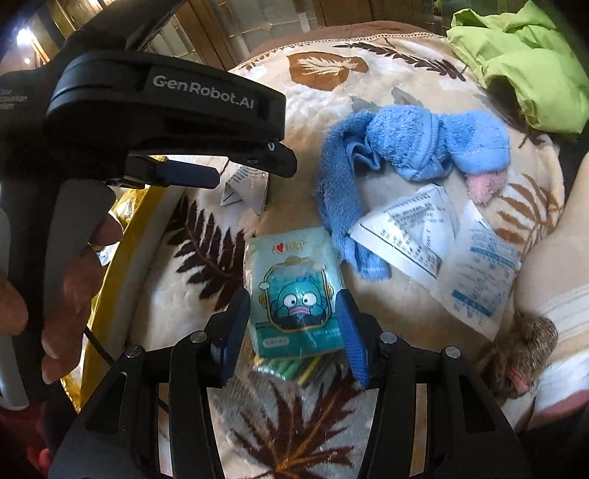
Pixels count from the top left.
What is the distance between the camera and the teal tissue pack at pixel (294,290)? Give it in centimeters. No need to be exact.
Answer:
12 cm or so.
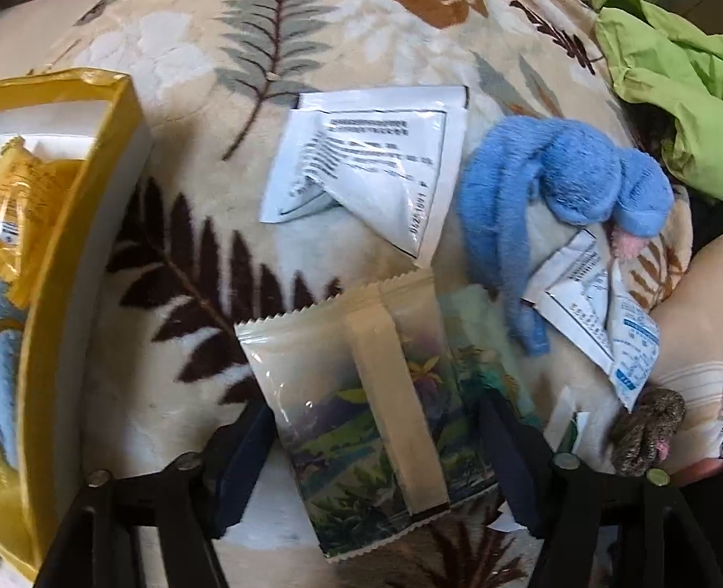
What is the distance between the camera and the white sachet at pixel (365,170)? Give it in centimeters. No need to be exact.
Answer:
12 cm or so.
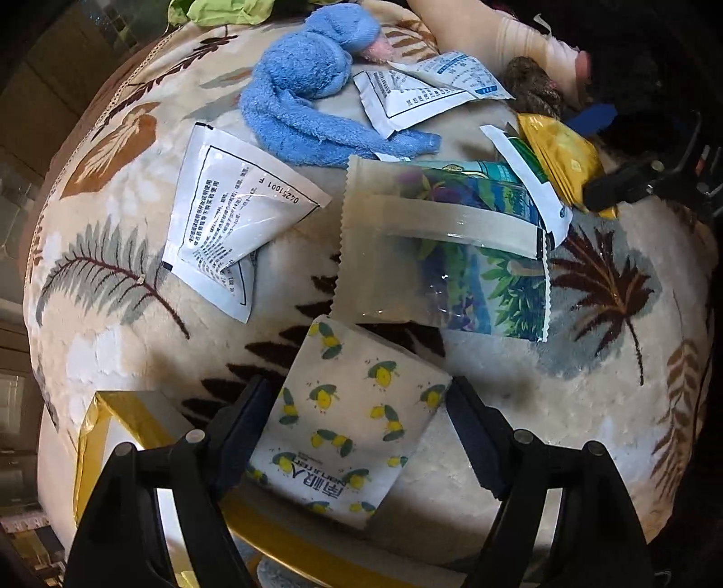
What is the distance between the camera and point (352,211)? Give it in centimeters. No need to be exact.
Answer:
10 cm or so.
